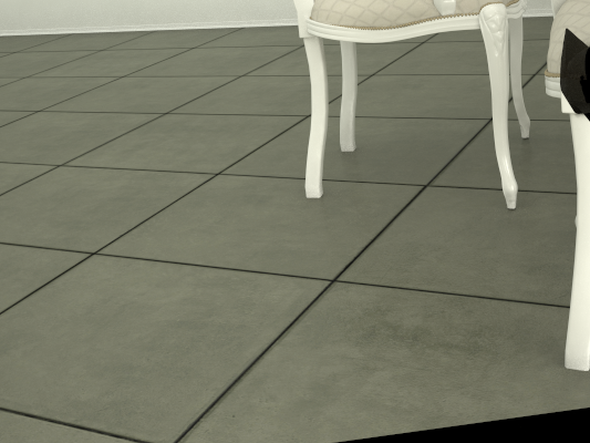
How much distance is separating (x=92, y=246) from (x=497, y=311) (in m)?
1.00

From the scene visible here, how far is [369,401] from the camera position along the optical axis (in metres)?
1.61

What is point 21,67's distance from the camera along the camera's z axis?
488 cm

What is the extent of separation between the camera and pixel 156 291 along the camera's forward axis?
81.8 inches

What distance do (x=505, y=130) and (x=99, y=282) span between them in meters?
0.98

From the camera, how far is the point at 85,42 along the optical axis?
5407mm

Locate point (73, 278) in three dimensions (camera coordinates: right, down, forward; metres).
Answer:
(-0.49, 0.13, 2.19)

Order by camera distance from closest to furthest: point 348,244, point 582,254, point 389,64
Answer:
point 582,254
point 348,244
point 389,64

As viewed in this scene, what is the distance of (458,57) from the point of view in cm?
393

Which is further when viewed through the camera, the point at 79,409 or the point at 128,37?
the point at 128,37

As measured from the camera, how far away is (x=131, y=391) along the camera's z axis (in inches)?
67.2

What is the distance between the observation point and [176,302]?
6.62ft

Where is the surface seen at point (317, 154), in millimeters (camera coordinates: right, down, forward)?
(56, -169, 2496)

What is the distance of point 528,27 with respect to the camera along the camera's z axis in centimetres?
437

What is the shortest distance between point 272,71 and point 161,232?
1.80 meters

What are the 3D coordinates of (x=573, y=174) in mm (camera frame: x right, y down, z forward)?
(688, -121, 2496)

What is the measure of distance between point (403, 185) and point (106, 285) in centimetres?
83

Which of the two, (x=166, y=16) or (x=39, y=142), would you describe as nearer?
(x=39, y=142)

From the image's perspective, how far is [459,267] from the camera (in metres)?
2.05

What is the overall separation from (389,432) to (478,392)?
173 mm

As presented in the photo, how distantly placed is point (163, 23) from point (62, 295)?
367 centimetres

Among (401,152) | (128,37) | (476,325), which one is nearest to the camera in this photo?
(476,325)

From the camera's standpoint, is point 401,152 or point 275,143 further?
point 275,143
